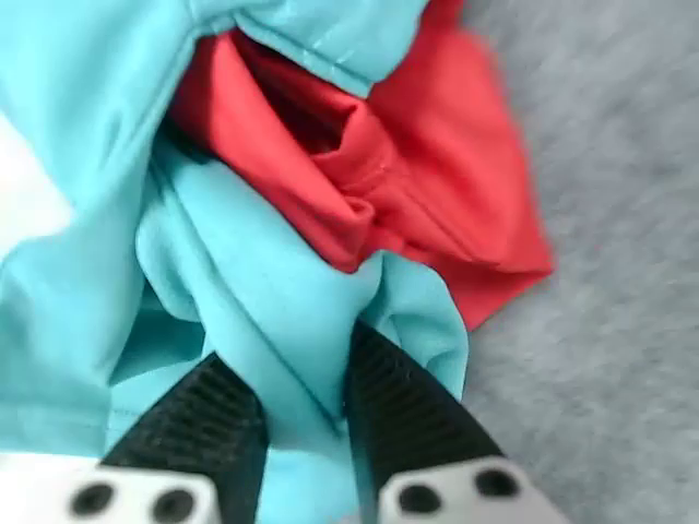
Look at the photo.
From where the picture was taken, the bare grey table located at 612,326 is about 213 millimetres away.
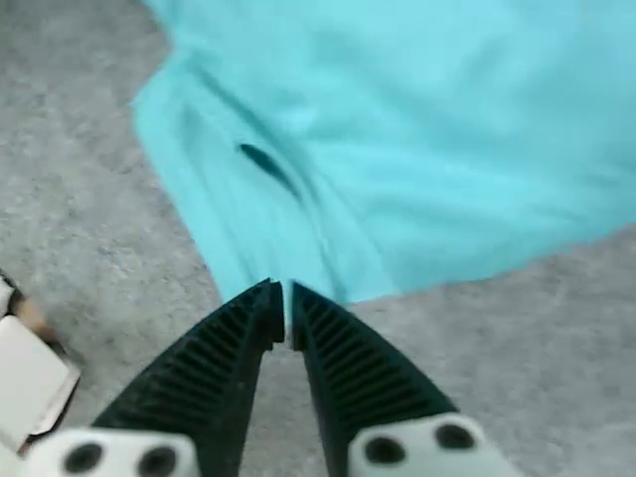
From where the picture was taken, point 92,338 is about 239 millimetres away.
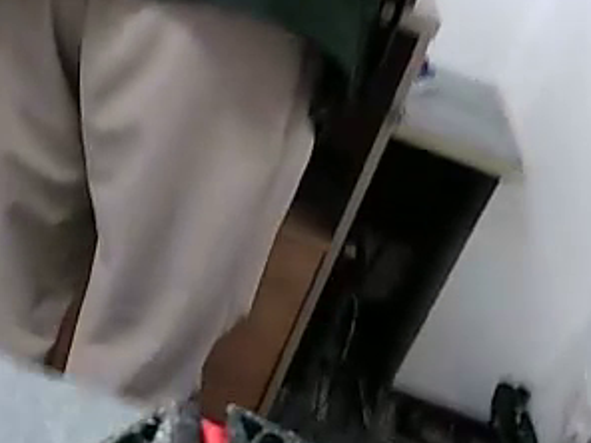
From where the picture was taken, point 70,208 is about 840 millimetres away.
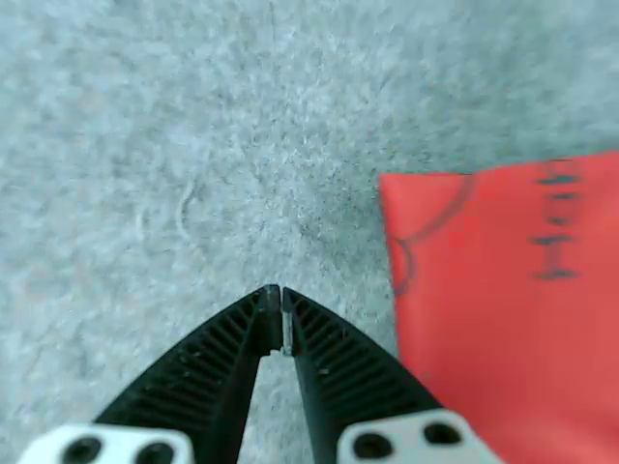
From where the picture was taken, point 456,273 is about 161 millimetres away.
